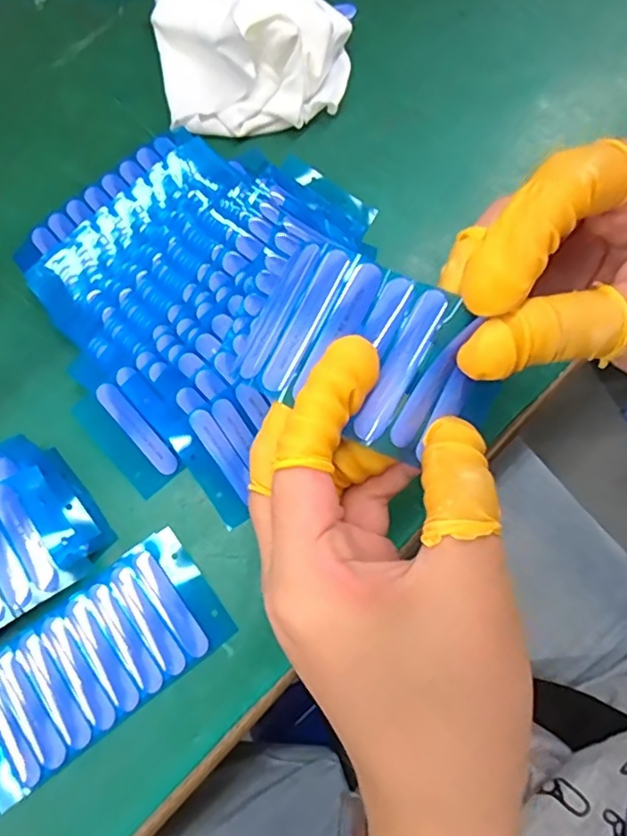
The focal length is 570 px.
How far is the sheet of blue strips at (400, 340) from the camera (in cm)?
18.4
